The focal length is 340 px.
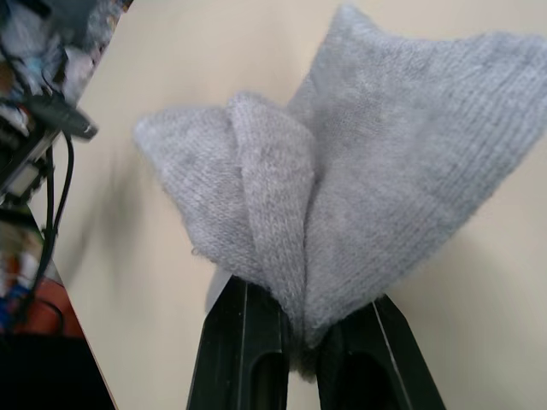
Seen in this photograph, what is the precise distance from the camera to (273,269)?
60mm

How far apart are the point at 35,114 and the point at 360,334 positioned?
22.7 centimetres

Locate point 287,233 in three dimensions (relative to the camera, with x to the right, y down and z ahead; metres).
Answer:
(0.003, 0.005, 0.061)

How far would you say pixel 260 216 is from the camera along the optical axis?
60mm

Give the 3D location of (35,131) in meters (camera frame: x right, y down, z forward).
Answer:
(-0.146, -0.044, 0.201)

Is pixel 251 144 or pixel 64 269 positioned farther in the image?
pixel 64 269

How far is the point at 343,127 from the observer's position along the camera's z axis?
82 millimetres

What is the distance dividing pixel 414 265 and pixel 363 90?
42mm

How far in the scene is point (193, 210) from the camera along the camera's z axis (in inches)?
2.51

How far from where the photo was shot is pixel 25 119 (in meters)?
0.200

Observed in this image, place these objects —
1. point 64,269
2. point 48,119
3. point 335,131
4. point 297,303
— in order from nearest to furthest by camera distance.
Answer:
point 297,303 → point 335,131 → point 48,119 → point 64,269

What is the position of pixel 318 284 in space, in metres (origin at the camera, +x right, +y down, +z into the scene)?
(0.008, 0.015, 0.060)

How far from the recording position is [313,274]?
6.1 centimetres

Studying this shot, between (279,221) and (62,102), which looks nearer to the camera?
(279,221)

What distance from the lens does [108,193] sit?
0.381 m

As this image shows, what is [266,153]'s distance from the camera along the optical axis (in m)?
0.064

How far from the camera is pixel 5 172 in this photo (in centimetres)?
19.4

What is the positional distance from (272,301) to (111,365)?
0.268 m

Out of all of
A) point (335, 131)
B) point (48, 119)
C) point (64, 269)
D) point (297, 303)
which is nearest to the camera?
point (297, 303)

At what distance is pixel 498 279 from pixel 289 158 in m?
0.099

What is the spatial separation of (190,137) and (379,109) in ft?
0.134

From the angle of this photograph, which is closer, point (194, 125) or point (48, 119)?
point (194, 125)
